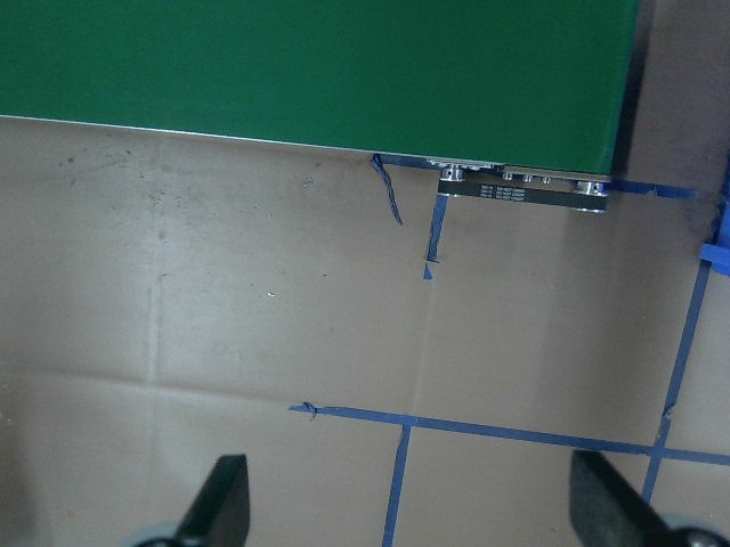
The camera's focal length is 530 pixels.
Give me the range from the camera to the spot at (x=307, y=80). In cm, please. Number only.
38.1
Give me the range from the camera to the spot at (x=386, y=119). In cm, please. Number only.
38.3
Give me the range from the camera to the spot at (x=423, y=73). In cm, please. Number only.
37.7
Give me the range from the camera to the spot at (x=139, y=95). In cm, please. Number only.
38.6
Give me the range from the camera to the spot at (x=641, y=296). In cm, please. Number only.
47.0
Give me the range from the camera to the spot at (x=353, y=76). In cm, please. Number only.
37.9
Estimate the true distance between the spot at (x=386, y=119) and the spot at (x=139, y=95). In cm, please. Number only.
18.0
